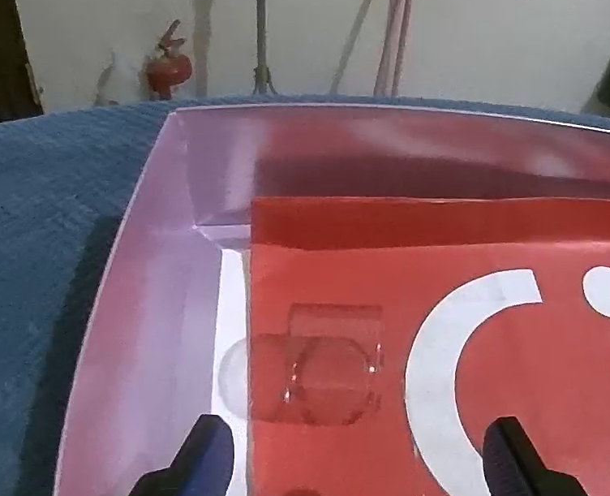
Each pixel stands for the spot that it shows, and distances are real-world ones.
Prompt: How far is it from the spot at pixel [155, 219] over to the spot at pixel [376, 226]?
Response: approx. 10.1 centimeters

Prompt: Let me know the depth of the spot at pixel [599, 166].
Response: approx. 22.2 centimeters

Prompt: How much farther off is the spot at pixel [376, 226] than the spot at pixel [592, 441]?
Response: approx. 5.9 centimeters

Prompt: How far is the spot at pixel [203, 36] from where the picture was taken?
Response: approx. 130.0 centimeters

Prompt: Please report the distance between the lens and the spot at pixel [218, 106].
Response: approx. 20.2 centimeters

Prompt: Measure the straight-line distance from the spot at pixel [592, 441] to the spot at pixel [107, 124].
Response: approx. 33.5 centimeters

